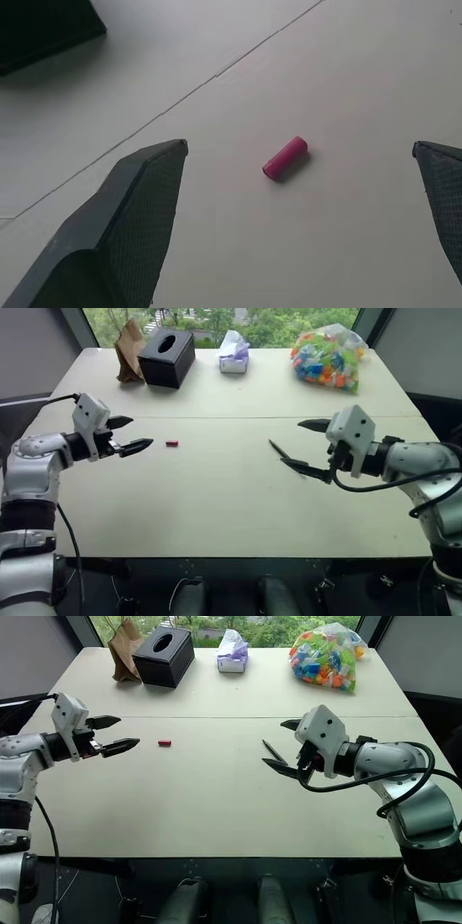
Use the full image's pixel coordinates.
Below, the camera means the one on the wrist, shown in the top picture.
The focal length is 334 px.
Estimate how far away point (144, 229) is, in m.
0.07
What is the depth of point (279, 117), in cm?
23.7
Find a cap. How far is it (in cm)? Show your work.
Position in the image: (284, 157)
Edge pixels: (266, 176), (304, 140)
Apparent span = sqrt((304 - 266)**2 + (176 - 140)**2) = 52 px
Physical span ~ 3.4 cm
Distance = focal length * physical span / apparent span = 334 * 3.4 / 52 = 21.8 cm
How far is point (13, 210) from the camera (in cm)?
21.6
